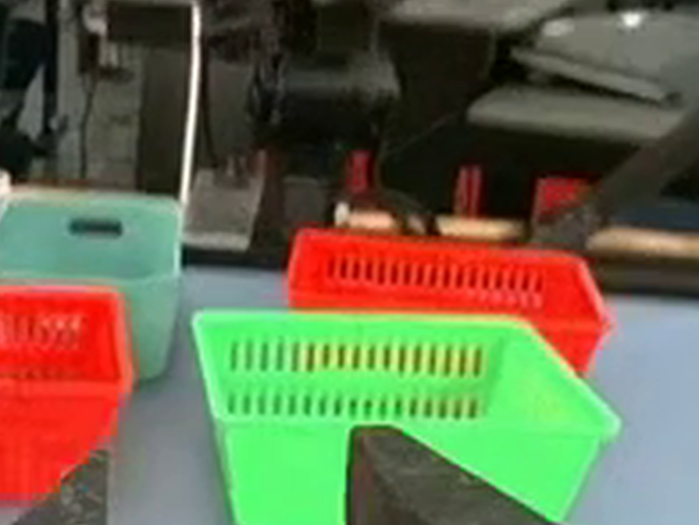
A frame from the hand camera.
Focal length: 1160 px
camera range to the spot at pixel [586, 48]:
1161 mm.
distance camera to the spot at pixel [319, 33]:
684 mm.
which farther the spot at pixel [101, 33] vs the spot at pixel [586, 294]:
The spot at pixel [101, 33].
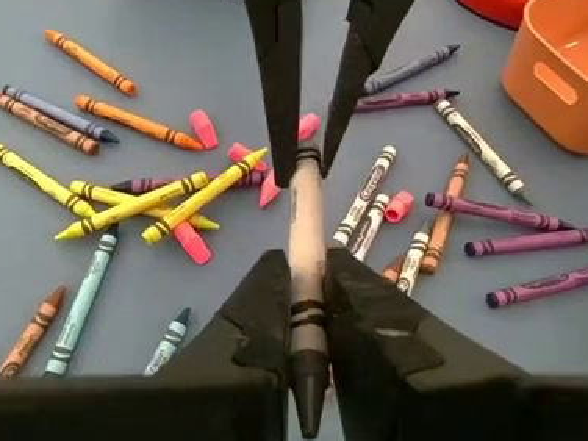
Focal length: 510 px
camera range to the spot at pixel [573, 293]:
295 mm.
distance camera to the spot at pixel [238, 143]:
326 mm.
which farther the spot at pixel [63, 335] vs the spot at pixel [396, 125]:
The spot at pixel [396, 125].
